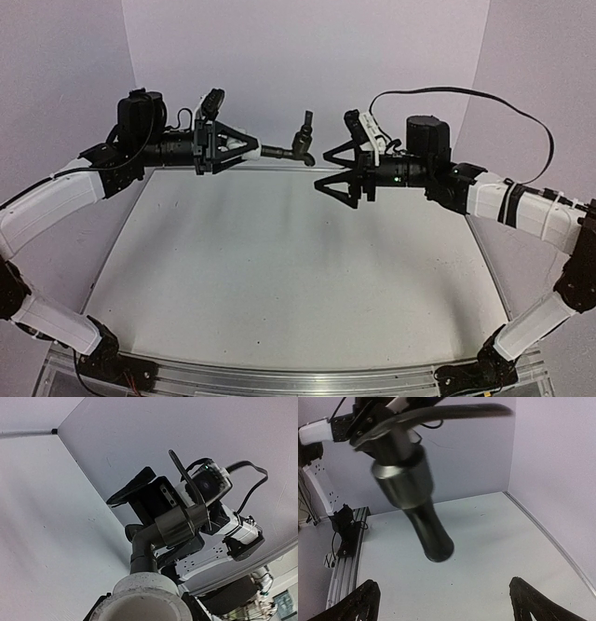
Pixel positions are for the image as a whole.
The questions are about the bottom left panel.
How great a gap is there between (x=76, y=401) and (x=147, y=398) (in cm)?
30.9

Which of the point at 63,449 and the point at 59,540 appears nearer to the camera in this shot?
the point at 59,540

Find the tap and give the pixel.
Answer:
(164, 526)

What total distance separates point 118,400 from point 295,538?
3.173ft

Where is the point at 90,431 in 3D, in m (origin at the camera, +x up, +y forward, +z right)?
(0.336, 0.746, -0.255)

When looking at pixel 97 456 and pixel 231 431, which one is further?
pixel 97 456

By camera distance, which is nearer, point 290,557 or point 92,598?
point 92,598

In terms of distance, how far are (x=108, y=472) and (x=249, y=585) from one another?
1439mm

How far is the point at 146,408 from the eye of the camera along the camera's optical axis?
0.666 m

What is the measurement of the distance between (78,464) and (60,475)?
16.7cm

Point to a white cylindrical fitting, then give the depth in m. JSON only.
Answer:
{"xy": [140, 613], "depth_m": 0.072}

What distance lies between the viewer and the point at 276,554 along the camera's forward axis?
698 millimetres

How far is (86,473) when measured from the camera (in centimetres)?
80.6

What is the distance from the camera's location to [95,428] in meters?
0.737

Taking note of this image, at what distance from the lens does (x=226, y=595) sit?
1.355 metres

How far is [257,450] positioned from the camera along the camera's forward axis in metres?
0.609

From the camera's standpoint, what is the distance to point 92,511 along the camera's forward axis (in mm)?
698

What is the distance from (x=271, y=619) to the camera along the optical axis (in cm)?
191.1

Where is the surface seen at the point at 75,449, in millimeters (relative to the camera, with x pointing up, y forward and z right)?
(268, 783, -334)
